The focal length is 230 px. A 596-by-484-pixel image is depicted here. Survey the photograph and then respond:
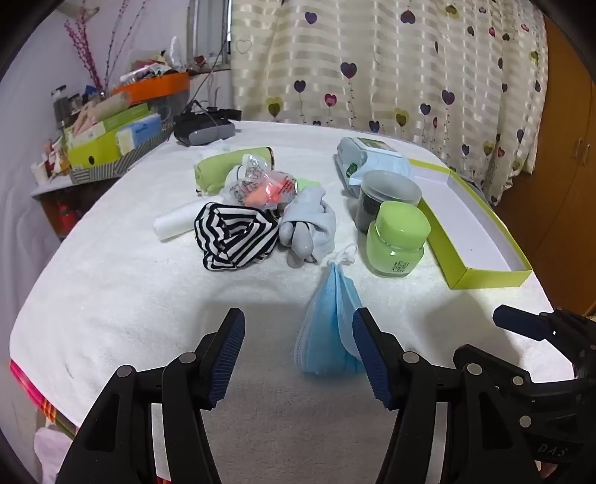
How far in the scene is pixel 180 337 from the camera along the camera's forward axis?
0.508ft

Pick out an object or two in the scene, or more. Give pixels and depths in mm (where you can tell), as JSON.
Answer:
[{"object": "heart-patterned curtain", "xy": [373, 56]}, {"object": "white roll", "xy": [175, 223], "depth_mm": 215}, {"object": "green cloth roll", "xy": [220, 169], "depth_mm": 268}, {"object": "white towel", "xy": [149, 290], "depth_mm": 181}, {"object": "cluttered side shelf", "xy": [112, 149], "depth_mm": 397}, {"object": "black-and-white striped cloth", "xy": [235, 238], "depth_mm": 177}]

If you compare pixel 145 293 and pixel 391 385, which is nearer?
pixel 391 385

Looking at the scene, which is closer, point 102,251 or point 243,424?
point 243,424

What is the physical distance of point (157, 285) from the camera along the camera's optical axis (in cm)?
18.6

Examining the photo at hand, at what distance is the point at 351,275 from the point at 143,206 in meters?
0.30

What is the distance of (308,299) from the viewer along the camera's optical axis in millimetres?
190

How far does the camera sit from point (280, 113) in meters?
0.68

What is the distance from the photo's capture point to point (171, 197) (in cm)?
29.5

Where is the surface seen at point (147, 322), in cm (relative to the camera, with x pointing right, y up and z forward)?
(-12.7, -6.0, 15.9)

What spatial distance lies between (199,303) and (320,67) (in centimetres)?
79.4

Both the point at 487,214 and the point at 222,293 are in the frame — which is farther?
the point at 487,214

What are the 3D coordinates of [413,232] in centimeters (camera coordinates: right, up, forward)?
(9.6, 1.7, 17.4)

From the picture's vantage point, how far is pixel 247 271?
20.8 cm

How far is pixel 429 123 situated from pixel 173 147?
2.886ft

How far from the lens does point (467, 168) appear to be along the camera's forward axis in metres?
0.78

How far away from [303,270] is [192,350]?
0.396ft

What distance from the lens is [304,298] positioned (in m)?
0.19
